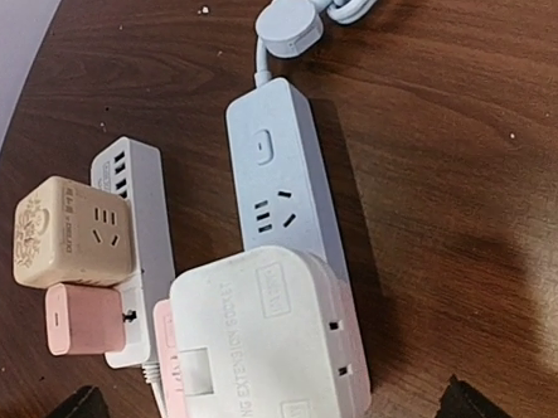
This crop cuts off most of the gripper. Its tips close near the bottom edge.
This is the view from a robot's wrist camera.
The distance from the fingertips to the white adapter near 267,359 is 2 centimetres.
